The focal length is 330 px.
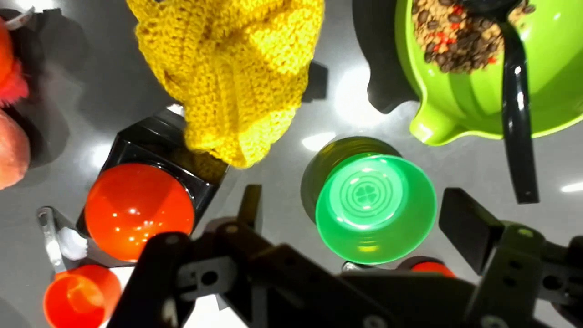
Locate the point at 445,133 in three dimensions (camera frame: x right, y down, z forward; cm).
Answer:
(13.1, -2.6, 28.6)

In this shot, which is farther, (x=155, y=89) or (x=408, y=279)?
(x=155, y=89)

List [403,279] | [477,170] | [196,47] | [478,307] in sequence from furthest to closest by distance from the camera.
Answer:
[477,170] → [196,47] → [403,279] → [478,307]

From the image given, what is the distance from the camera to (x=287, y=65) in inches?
10.77

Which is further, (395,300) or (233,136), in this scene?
(233,136)

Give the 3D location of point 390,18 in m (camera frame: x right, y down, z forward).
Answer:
(0.092, -0.137, 0.315)

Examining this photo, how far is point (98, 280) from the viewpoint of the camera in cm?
37.7

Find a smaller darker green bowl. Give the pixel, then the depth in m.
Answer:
(374, 246), 0.371 m

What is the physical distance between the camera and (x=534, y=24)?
1.005 ft

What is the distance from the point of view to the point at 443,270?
0.397m

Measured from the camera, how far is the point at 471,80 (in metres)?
0.318

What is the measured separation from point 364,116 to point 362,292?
0.915 feet

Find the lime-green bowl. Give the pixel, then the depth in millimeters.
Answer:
(476,102), 318 millimeters

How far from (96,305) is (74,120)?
228mm

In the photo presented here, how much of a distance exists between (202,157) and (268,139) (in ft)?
0.253

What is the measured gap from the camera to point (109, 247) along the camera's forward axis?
274mm

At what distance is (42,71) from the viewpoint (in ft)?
1.071

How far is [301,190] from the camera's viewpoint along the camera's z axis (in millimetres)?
373

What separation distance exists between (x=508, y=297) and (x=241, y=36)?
245 mm
